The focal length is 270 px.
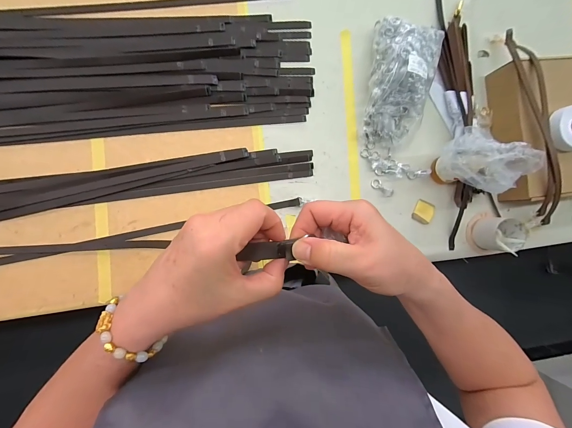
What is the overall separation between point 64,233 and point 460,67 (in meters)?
0.963

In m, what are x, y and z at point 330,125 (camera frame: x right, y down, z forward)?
(0.105, -0.208, 0.635)

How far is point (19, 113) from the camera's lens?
542 millimetres

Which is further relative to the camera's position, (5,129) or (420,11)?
(420,11)

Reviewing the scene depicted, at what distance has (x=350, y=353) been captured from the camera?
0.782 ft

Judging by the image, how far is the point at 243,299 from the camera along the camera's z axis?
0.677ft

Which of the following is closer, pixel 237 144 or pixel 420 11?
pixel 237 144

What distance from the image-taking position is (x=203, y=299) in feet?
0.640

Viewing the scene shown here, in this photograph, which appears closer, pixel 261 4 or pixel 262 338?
pixel 262 338

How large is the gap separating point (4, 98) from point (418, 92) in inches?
33.02

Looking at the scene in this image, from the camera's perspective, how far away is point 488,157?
51.6 cm

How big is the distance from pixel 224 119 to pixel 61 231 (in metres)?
0.406

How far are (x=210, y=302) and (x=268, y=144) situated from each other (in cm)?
47.4

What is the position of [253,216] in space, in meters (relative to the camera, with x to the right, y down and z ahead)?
(-0.024, 0.002, 0.197)

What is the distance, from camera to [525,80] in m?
0.606

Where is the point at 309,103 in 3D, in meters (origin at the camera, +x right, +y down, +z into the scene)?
(0.054, -0.257, 0.625)

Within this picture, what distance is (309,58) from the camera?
2.061 feet

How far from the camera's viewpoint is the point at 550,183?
0.611 meters

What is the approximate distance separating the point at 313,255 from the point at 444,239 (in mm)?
608

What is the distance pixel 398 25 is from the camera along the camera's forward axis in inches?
23.10

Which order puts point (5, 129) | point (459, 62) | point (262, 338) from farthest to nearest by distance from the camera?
point (459, 62), point (5, 129), point (262, 338)

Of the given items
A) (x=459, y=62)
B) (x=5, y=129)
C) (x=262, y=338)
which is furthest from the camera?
(x=459, y=62)

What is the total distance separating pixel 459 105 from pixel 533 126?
0.539 ft
